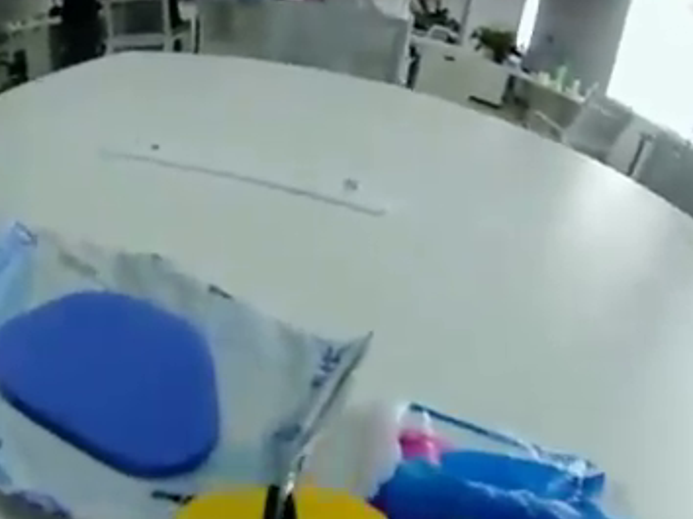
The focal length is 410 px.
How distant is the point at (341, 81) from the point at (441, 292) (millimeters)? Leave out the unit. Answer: 623
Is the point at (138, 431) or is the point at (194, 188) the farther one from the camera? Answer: point at (194, 188)
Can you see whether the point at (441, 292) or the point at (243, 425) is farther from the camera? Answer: point at (441, 292)
